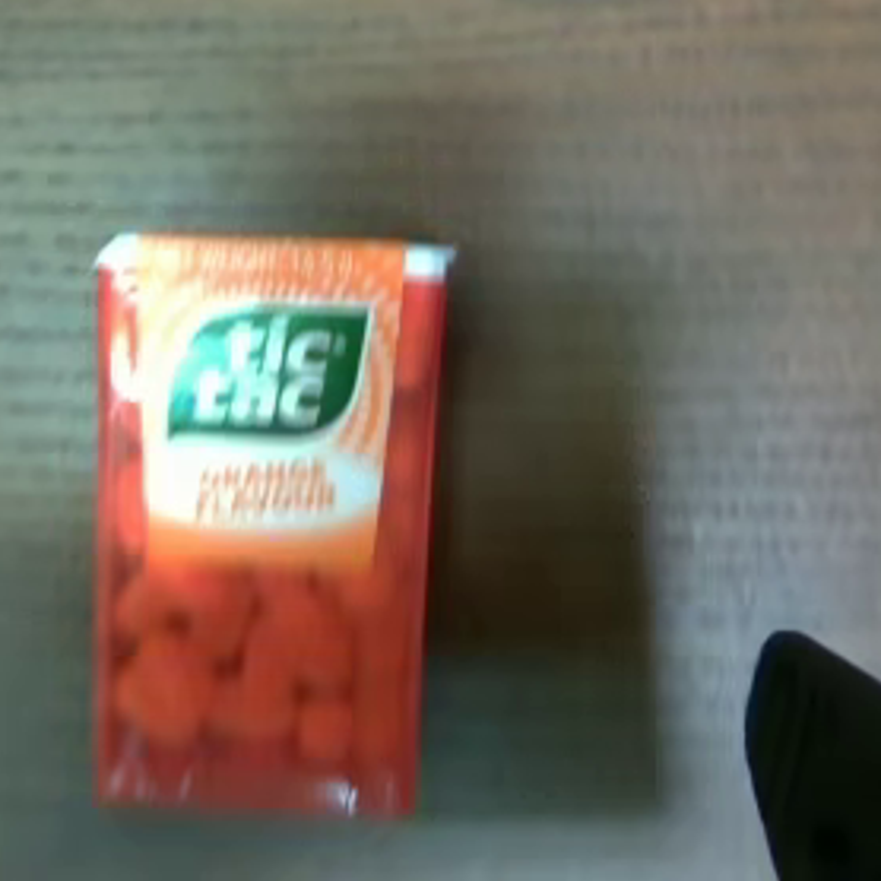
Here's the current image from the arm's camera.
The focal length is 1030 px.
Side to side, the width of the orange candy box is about 3.6 cm.
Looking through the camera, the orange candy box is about 11.1 cm away.
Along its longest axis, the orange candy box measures 6.4 cm.
